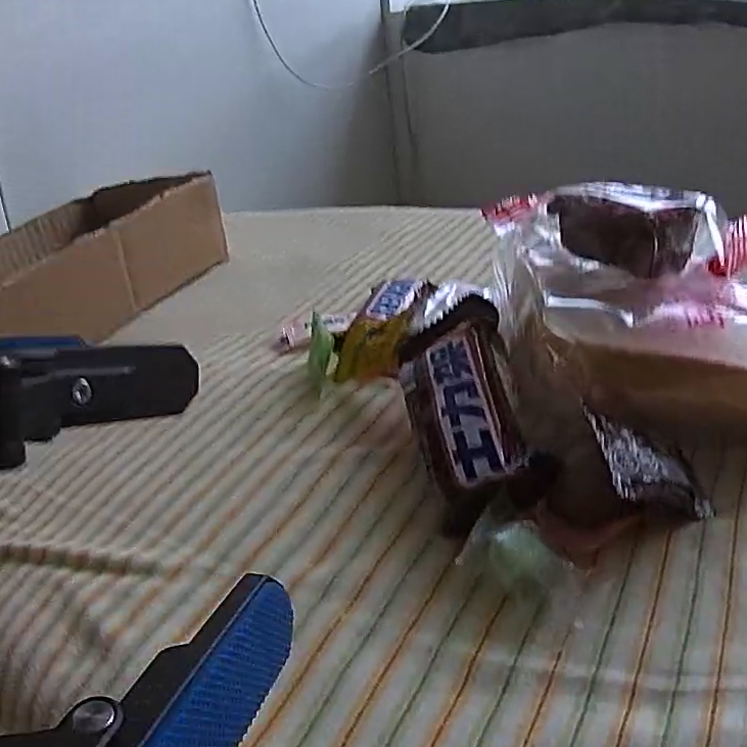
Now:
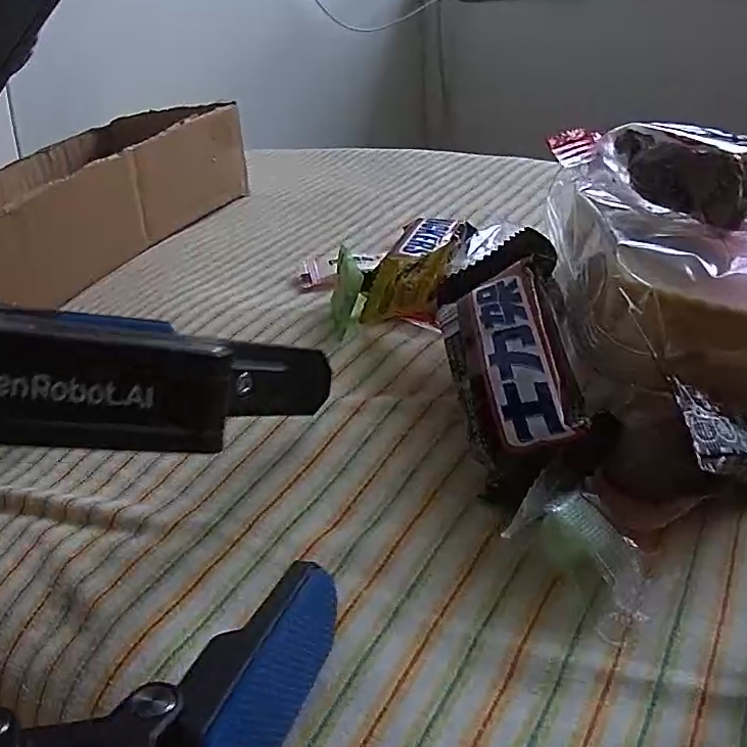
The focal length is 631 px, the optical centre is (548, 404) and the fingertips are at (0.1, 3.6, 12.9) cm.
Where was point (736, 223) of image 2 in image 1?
[655, 273]
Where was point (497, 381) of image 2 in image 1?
[448, 430]
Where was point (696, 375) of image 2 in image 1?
[621, 414]
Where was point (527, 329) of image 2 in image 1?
[472, 383]
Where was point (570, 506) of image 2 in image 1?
[512, 534]
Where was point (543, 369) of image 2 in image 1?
[485, 417]
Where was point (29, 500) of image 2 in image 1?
[48, 552]
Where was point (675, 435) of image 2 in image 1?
[602, 469]
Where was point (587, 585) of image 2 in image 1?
[531, 600]
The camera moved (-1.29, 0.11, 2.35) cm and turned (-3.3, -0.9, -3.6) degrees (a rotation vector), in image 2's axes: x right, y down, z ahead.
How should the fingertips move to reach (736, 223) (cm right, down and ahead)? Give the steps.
Match in image 1: (655, 273)
Lens distortion: too large to triangulate
Estimated depth ~ 16.3 cm
Right of the camera ~ 5.2 cm
Down from the camera ~ -5.0 cm
From the fingertips = (right, down, depth) - fingertips = (5.2, -5.0, 16.3) - (0.1, 3.6, 12.9) = (5.1, -8.6, 3.4) cm
Between the fingers? no
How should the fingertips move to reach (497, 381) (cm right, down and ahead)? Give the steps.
Match in image 1: (448, 430)
Lens distortion: small
With the camera's turn undone = (448, 430) rotated by (3.3, 0.9, 3.6) degrees = (458, 388)
Disparity in x = 458 - 497 = -39 px
Pixels from centre = 458 - 548 = -90 px
Depth = (focal length * move right - pixels from centre * move ahead) / disparity = (631 * (-1.29) - (-90) * 2.35) / (-39) = (-813.99 - (-211.5)) / (-39) = -602.49 / (-39) = 15.4 cm
Right of the camera = (x - centre x) * depth / focal length = (497 - 548) * 15.4 / 631 = -1.2 cm
Down from the camera = (y - centre y) * depth / focal length = (381 - 404) * 15.4 / 631 = -0.6 cm
From the fingertips = (right, down, depth) - fingertips = (-1.2, -0.6, 15.4) - (0.1, 3.6, 12.9) = (-1.3, -4.2, 2.5) cm
Between the fingers? no
